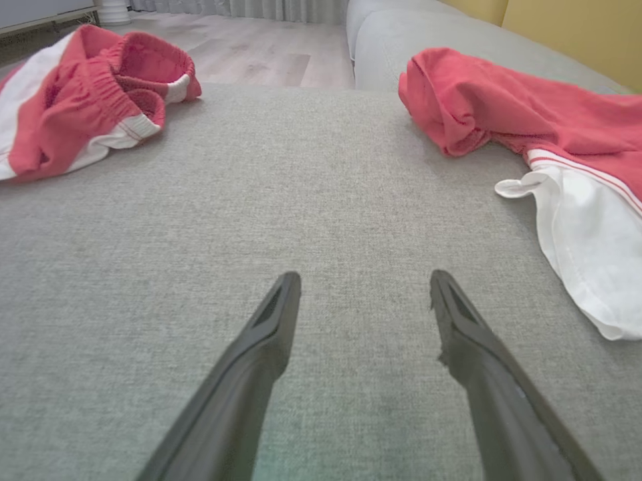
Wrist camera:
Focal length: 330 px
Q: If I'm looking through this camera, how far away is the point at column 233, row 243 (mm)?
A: Around 173 millimetres.
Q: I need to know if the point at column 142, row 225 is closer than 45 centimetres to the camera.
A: Yes.
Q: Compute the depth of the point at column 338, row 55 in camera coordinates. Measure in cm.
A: Around 215.0 centimetres.
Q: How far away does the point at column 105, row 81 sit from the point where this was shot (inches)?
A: Around 8.6 inches.
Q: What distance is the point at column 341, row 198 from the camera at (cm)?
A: Around 19.8 centimetres.
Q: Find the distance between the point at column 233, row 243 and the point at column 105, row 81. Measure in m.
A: Around 0.141 metres.
